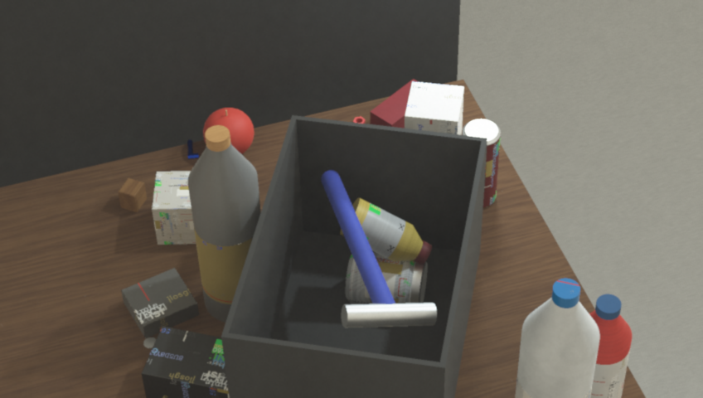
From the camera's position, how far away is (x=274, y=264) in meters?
1.93

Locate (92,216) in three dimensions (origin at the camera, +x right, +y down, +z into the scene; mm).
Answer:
(-375, 26, 2145)

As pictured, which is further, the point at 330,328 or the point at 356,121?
the point at 356,121

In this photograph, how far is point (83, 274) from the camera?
2068mm

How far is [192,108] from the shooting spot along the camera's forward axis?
227.1 centimetres

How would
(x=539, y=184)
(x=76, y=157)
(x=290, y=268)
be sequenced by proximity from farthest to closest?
1. (x=539, y=184)
2. (x=76, y=157)
3. (x=290, y=268)

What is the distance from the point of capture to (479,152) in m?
1.91

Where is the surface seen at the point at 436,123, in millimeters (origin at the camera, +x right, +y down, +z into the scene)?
(114, -102, 1990)

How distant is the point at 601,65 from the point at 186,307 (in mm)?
1796

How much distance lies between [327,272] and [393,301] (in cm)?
31.4

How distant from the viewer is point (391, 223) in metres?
1.94

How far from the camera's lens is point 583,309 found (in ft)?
5.42

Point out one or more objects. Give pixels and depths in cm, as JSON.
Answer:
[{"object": "box", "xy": [160, 303], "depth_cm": 199.4}]

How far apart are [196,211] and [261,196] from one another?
30.8 cm

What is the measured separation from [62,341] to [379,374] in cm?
50.8

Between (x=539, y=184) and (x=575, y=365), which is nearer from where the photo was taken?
(x=575, y=365)

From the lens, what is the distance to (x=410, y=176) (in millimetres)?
1992

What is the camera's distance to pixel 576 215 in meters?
3.18
